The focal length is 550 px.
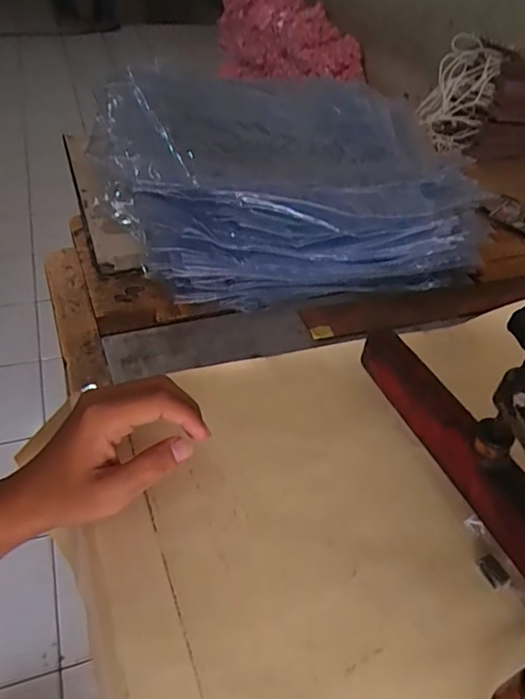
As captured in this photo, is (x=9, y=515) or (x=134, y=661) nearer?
(x=134, y=661)

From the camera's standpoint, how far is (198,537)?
0.35m

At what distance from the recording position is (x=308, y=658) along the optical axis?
1.004 ft

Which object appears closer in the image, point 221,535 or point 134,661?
point 134,661

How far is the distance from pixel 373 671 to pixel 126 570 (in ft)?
0.51

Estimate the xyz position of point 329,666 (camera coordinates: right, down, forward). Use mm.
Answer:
(37, 175, 303)

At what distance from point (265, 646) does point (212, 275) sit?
1.041 ft

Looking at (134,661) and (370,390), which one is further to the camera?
(370,390)

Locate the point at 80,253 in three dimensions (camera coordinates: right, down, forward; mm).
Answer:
(-200, -105, 602)

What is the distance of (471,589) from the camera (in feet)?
1.12

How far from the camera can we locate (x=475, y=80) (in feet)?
2.80

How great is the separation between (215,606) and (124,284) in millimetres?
333

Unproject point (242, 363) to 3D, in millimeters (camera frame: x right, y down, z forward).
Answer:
(-17, 12, 475)

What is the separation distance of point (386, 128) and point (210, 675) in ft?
2.23

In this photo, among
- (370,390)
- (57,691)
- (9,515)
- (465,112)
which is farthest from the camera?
(57,691)

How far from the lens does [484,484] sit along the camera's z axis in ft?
1.10

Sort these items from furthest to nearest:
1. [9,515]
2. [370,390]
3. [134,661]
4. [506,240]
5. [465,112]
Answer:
[465,112] → [506,240] → [370,390] → [9,515] → [134,661]

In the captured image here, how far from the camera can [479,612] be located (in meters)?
0.33

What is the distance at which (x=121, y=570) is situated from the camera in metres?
0.34

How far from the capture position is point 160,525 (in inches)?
14.11

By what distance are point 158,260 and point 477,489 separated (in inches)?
13.24

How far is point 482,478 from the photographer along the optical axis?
1.101 feet

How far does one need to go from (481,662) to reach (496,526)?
7.5 centimetres
